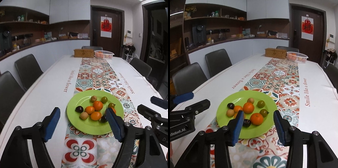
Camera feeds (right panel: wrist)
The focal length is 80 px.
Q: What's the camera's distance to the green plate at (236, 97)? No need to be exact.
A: 343 millimetres
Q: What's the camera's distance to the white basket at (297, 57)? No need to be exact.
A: 751 millimetres
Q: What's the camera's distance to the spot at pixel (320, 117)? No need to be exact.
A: 230 millimetres
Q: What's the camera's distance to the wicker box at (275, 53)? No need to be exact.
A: 906 millimetres
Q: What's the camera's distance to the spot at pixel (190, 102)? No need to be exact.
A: 342 millimetres
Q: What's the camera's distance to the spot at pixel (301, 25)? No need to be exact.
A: 1501 millimetres
